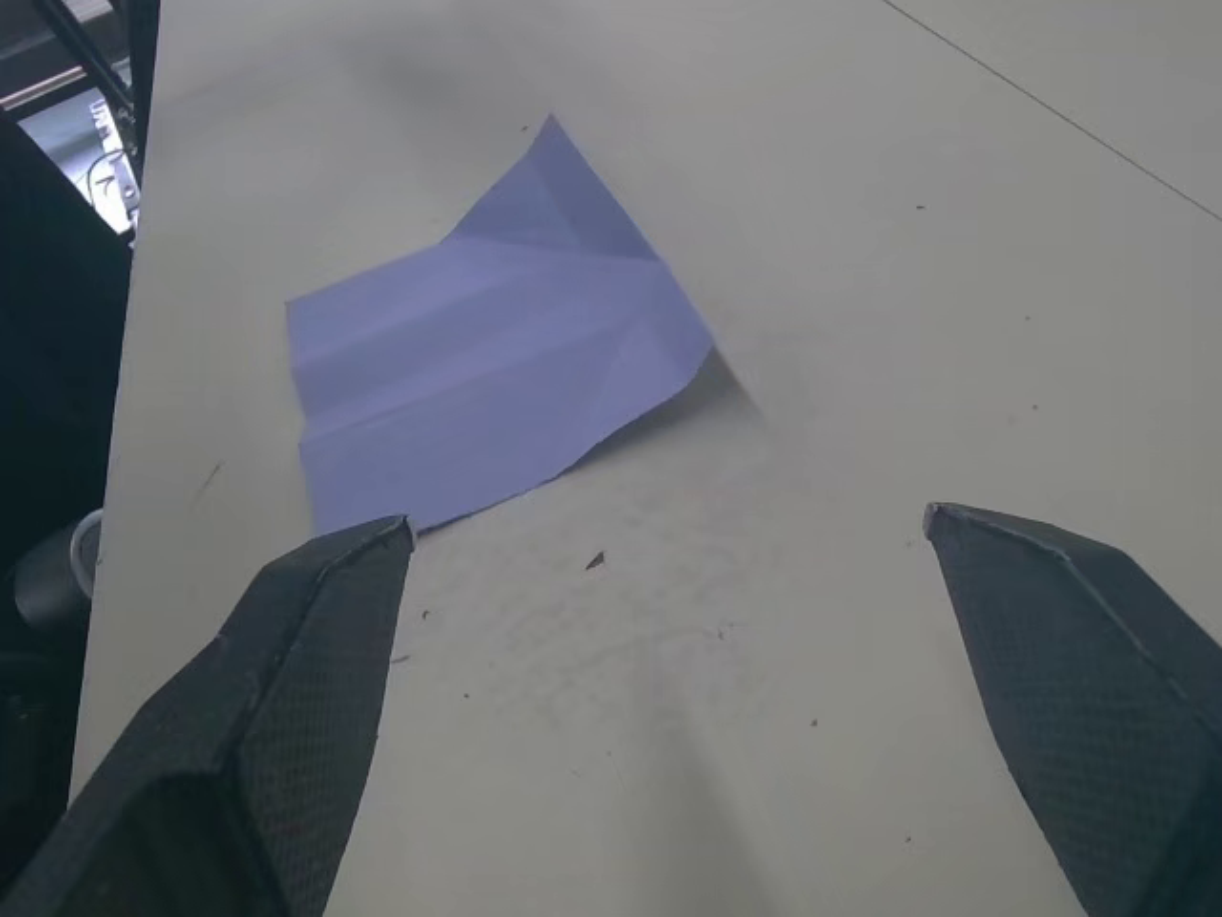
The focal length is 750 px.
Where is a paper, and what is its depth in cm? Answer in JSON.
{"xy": [461, 371], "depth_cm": 24.0}
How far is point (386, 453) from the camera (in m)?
0.23
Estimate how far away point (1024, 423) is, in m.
0.18
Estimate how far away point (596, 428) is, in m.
0.21
